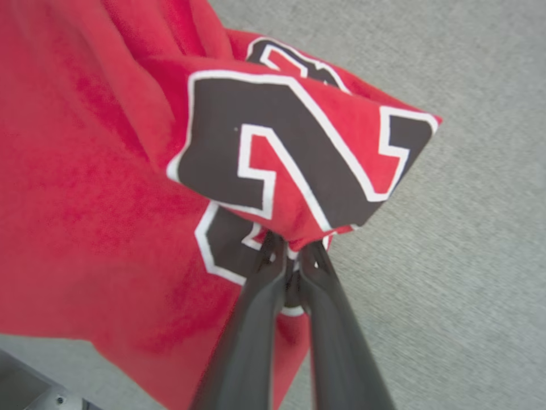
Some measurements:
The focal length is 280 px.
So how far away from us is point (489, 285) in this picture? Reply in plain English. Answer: 14.7 cm.
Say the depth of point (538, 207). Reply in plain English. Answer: About 14.8 cm from the camera.
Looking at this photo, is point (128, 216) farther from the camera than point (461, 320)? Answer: no
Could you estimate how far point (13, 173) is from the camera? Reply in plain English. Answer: Maybe 12.2 cm.
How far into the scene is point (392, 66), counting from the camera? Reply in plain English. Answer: Roughly 13.6 cm.
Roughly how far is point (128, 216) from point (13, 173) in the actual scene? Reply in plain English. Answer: 5.4 cm
